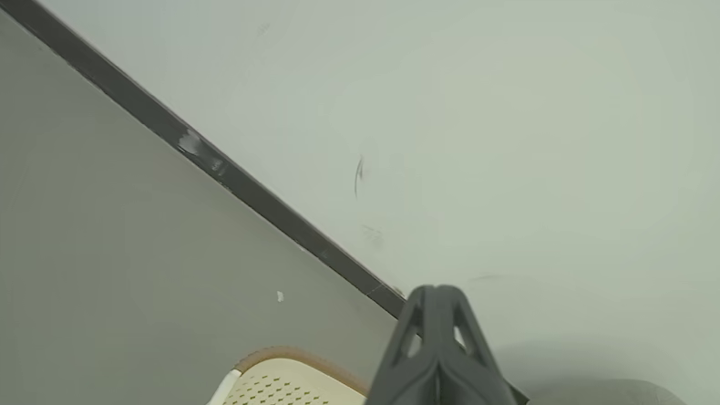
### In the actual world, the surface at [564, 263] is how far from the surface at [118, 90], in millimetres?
about 672 mm

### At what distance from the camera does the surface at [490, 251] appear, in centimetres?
about 64.9 cm

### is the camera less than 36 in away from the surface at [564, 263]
yes

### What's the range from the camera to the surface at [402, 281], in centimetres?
about 73.9 cm

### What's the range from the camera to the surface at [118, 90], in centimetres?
about 67.0 cm

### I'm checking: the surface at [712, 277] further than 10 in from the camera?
yes

